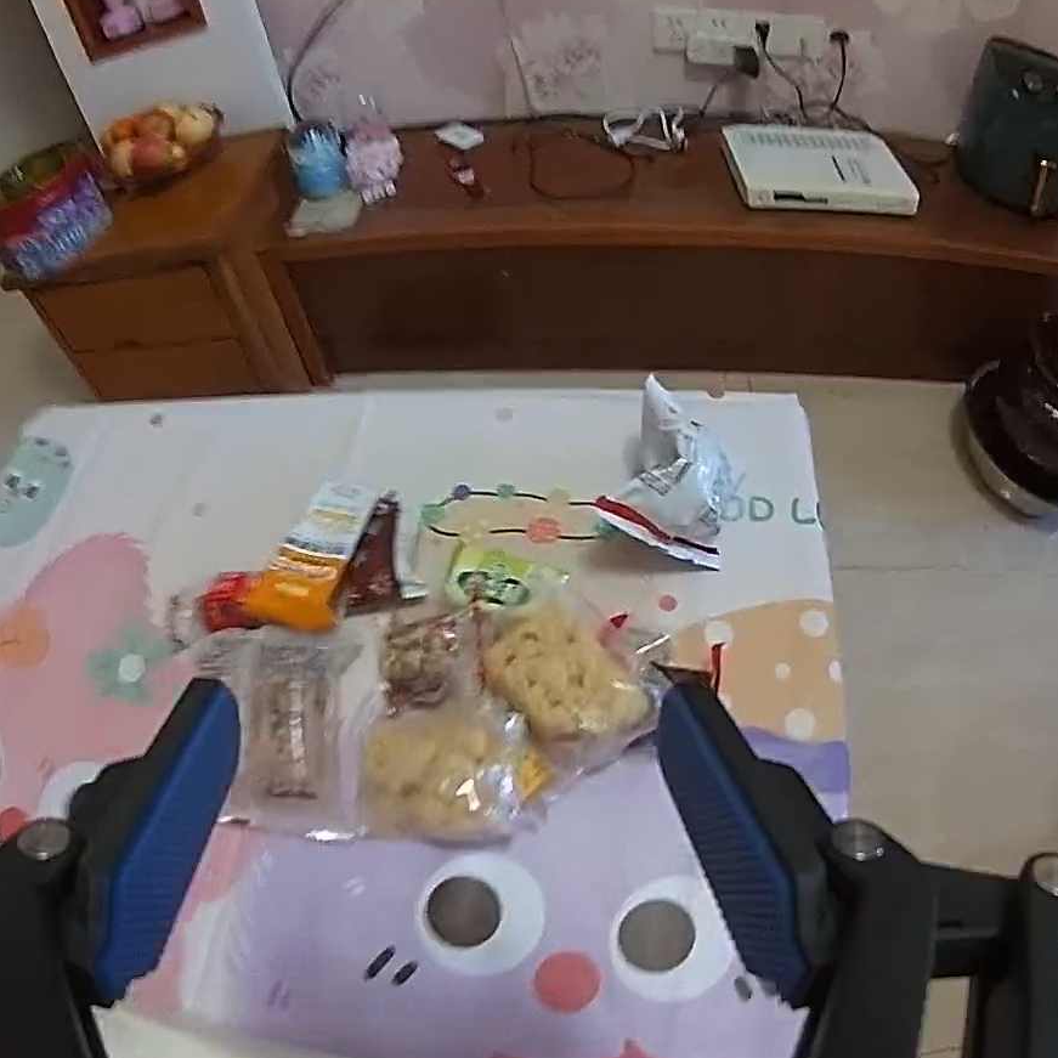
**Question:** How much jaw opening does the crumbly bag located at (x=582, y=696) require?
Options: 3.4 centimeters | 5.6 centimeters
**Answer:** 5.6 centimeters

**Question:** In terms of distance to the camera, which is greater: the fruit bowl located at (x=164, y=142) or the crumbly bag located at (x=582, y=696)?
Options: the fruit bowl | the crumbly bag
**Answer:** the fruit bowl

